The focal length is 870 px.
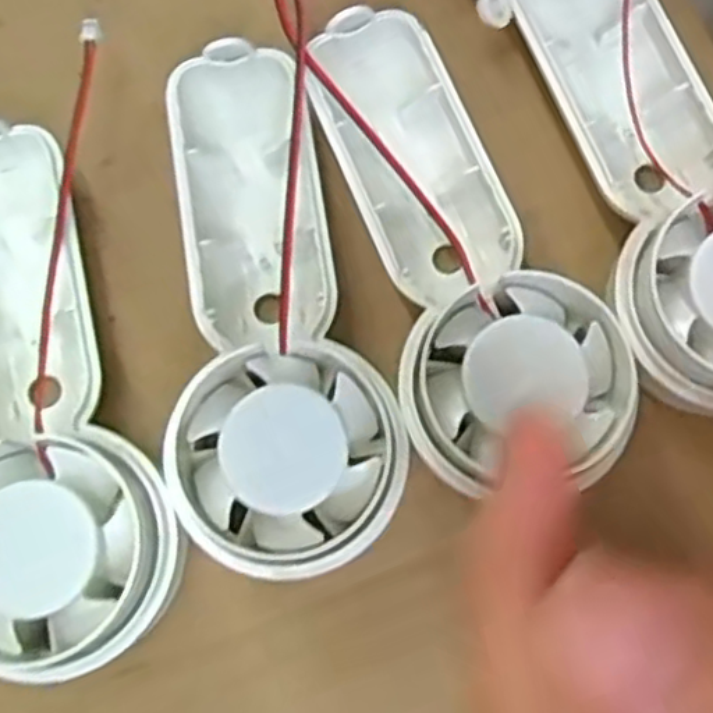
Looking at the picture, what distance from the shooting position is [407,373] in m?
0.177

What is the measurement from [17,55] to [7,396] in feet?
0.277

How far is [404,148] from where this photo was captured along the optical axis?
203 mm

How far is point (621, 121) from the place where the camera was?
0.646 ft

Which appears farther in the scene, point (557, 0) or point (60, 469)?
point (557, 0)

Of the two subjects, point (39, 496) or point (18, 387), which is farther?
point (18, 387)

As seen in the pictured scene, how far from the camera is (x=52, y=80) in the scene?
0.677 ft

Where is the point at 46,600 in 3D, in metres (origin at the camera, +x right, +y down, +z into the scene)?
(-0.056, 0.044, 0.159)

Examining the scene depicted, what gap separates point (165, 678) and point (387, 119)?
0.434 feet

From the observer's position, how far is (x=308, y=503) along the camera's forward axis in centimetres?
16.3

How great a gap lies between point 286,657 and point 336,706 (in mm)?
14

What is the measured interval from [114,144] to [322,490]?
98 millimetres

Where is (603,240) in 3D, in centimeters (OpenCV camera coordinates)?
(5.7, -2.7, 19.8)

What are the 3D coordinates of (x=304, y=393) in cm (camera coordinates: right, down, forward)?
(-1.0, 0.7, 16.7)

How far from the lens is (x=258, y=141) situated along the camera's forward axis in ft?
0.652

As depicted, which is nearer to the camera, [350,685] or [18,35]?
[350,685]

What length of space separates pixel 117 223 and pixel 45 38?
5.1 centimetres

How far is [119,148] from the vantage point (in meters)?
0.202

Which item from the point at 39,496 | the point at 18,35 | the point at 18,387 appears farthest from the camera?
the point at 18,35

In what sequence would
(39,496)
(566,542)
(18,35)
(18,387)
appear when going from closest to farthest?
(566,542)
(39,496)
(18,387)
(18,35)

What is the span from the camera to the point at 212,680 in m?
0.181

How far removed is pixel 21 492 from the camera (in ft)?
0.535

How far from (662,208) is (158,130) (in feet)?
0.388
